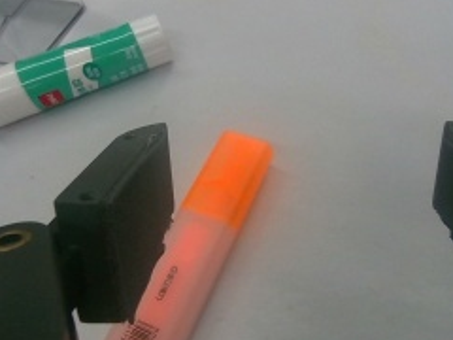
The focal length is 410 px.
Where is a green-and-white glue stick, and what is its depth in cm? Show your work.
Location: (65, 68)
Opposite edges: (57, 47), (75, 97)
Size in pixels = √((75 − 57)² + (97 − 47)²) = 53 px
True size ≈ 2.4 cm
Depth = focal length × true size ÷ size in pixels = 410 × 2.4 ÷ 53 = 18.6 cm
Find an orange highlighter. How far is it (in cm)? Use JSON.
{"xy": [191, 246], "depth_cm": 14.7}
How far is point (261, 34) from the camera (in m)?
0.231
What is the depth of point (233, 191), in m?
0.159
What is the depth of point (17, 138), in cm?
19.9
